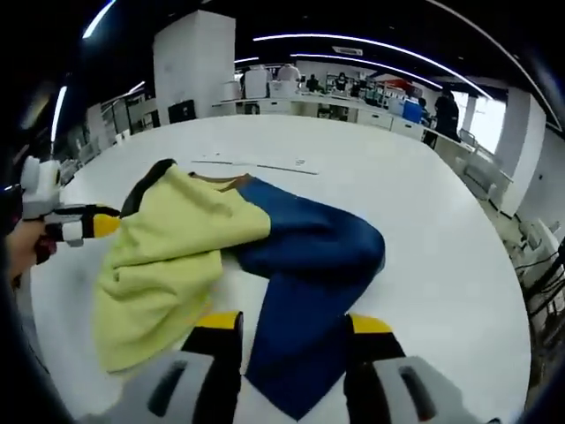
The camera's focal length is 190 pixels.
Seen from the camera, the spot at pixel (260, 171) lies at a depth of 32.7 centimeters.
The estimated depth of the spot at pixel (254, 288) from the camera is 15.6 centimeters.
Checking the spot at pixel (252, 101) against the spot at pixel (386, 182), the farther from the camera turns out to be the spot at pixel (252, 101).
